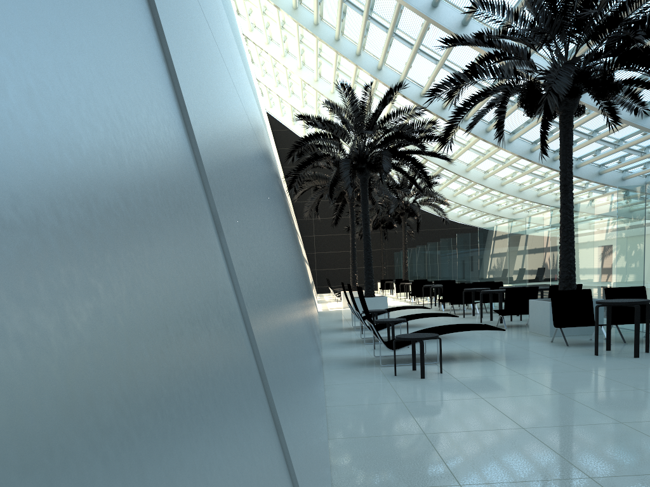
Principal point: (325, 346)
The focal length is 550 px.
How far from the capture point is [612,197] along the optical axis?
433 inches

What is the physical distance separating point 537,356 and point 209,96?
265 inches

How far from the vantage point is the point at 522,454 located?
13.0ft

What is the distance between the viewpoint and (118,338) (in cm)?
76

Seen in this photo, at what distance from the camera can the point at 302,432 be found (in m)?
2.66

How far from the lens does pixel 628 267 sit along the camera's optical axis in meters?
10.0

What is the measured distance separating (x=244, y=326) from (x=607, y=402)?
4.55 meters

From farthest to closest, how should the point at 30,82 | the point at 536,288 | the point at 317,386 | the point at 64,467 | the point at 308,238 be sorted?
the point at 308,238, the point at 536,288, the point at 317,386, the point at 30,82, the point at 64,467

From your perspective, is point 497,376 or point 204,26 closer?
point 204,26

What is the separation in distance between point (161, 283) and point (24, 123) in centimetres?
41

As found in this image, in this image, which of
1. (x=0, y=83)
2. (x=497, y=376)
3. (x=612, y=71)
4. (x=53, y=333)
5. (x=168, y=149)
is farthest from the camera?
(x=612, y=71)

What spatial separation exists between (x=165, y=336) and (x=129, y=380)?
0.74 ft

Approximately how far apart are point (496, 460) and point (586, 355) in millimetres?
4903

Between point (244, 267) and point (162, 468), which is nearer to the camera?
point (162, 468)

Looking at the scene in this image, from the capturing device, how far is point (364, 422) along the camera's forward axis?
505 centimetres

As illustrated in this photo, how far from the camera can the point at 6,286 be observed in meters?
0.52

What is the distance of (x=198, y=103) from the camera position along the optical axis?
2195mm

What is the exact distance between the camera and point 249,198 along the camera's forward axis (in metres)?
3.39

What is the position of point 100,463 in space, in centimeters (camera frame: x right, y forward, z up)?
(-25, 61, -13)

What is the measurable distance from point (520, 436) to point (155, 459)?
4064mm

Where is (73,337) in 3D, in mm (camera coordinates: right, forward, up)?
(-284, 626, 10)

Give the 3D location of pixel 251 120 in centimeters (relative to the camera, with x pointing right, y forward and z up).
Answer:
(-94, 704, 287)
